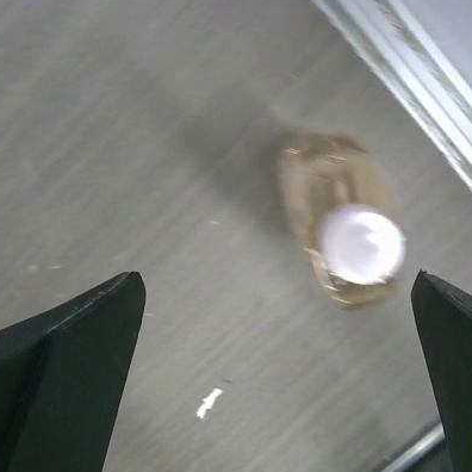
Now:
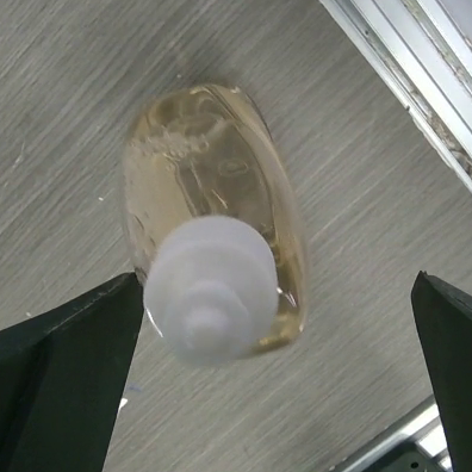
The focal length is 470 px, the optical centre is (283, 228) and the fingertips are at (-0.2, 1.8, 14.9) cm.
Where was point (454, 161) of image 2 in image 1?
out of view
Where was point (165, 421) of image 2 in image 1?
[249, 410]
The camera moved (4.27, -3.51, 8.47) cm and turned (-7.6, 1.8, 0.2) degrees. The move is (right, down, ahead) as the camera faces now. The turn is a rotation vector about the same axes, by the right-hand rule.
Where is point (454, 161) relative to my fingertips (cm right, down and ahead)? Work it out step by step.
Match in image 1: out of view, so can't triangulate
Depth by eye ≈ 29.6 cm
Right of the camera = (x − centre x) × depth / focal length = (454 − 283) × 29.6 / 470 = 10.8 cm
Down from the camera = (y − centre y) × depth / focal length = (161 − 228) × 29.6 / 470 = -4.2 cm
From the fingertips = (right, down, depth) − fingertips = (10.8, -4.2, 29.6) − (-0.2, 1.8, 14.9) = (11.0, -6.0, 14.7) cm
Would closing now pinch that exact spot? no
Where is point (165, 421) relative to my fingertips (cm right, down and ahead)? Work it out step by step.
Match in image 1: (249, 410)
Lens distortion: small
Without the rotation = (249, 410) rotated by (7.6, -1.8, -0.2) degrees = (236, 342)
Parallax in y = 342 − 421 = -79 px
Pixels from centre = 342 − 228 = 114 px
Depth = (focal length × move down − pixels from centre × move ahead) / parallax = (470 × (-3.51) − 114 × 8.47) / (-79) = (-1649.7 − 965.58) / (-79) = -2615.28 / (-79) = 33.1 cm
Right of the camera ≈ -8.4 cm
Down from the camera ≈ 13.8 cm
From the fingertips = (right, down, depth) − fingertips = (-8.4, 13.8, 33.1) − (-0.2, 1.8, 14.9) = (-8.2, 12.0, 18.2) cm
Would closing now pinch that exact spot? no
